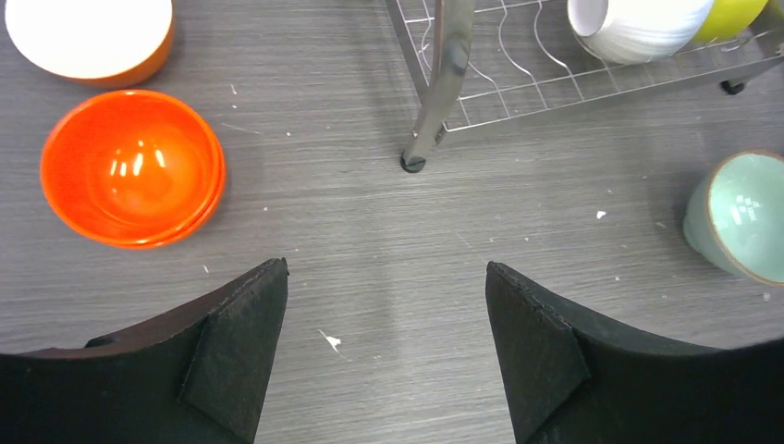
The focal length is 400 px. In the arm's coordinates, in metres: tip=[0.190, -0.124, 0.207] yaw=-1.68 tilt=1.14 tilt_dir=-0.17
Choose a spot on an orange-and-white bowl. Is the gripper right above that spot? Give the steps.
Orange-and-white bowl: pixel (87, 38)
Where the gripper would land: (355, 305)
Offset right in the picture ≈ -0.218 m
Offset up in the picture ≈ 0.197 m
Picture right, in the arm's axes = (cos(yaw), sin(yaw)) = (cos(-1.68), sin(-1.68)) = (-0.109, -0.994)
Picture up, in the arm's axes = (-sin(yaw), cos(yaw)) = (0.994, -0.109)
Move = offset right * picture right + offset up * picture up = -0.218 * (-0.109, -0.994) + 0.197 * (0.994, -0.109) = (0.220, 0.195) m
Target = tip + move = (0.190, -0.124) + (0.220, 0.195) = (0.410, 0.071) m
Length of the move = sqrt(0.220^2 + 0.195^2) = 0.294 m
Lined up (within 0.02 m)? 0.294 >= 0.02, so no
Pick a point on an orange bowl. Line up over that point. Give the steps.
Orange bowl: pixel (129, 166)
Where the gripper would land: (355, 305)
Offset right in the picture ≈ -0.173 m
Offset up in the picture ≈ 0.096 m
Picture right, in the arm's axes = (cos(yaw), sin(yaw)) = (cos(-1.68), sin(-1.68)) = (-0.109, -0.994)
Picture up, in the arm's axes = (-sin(yaw), cos(yaw)) = (0.994, -0.109)
Move = offset right * picture right + offset up * picture up = -0.173 * (-0.109, -0.994) + 0.096 * (0.994, -0.109) = (0.114, 0.161) m
Target = tip + move = (0.190, -0.124) + (0.114, 0.161) = (0.304, 0.037) m
Length of the move = sqrt(0.114^2 + 0.161^2) = 0.197 m
Lined up already (within 0.02 m)? 0.197 >= 0.02, so no
